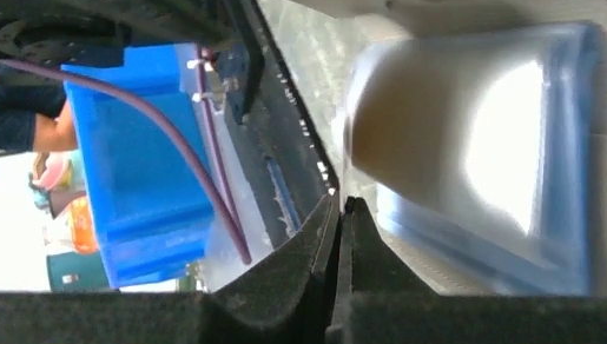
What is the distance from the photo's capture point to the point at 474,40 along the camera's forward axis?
13.5 cm

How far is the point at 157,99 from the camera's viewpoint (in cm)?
54.7

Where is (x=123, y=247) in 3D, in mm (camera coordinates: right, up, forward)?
(-176, -74, 535)

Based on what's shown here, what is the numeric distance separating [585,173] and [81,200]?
72.3 centimetres

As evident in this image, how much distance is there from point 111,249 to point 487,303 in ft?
1.749

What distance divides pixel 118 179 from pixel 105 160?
0.023 meters

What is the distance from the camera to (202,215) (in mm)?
528

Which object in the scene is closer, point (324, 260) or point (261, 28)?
point (324, 260)

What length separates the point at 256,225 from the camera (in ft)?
1.314

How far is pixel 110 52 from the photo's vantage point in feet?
1.151

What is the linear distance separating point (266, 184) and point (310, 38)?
0.415ft

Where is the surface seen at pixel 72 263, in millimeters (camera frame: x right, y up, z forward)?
(-1073, -423, 2561)

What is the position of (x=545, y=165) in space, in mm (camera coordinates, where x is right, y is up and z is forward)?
(57, 1, 116)

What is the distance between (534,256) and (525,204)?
1.4 centimetres

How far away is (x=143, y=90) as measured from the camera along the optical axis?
1.801 feet

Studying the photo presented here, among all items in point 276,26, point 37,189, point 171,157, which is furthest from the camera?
point 37,189

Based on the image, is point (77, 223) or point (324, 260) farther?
point (77, 223)

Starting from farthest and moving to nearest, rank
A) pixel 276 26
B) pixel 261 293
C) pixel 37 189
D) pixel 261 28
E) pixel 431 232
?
1. pixel 37 189
2. pixel 261 28
3. pixel 276 26
4. pixel 431 232
5. pixel 261 293

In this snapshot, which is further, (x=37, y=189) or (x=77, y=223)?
(x=37, y=189)

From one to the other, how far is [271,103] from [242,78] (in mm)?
32

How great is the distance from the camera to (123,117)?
0.529 metres

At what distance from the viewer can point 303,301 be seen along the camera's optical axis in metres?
0.075

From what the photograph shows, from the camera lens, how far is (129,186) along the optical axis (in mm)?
504
